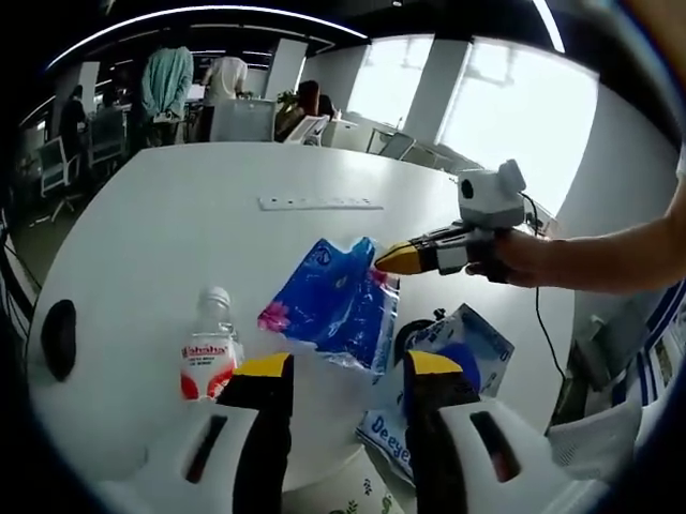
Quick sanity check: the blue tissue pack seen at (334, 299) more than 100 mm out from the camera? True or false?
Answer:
True
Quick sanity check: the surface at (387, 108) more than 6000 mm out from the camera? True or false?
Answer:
False
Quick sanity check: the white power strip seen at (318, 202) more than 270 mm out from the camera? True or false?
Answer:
True
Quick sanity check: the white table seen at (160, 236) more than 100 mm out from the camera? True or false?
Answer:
True
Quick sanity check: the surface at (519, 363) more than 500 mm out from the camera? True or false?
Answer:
False
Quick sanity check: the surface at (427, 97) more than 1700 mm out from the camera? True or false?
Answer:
True
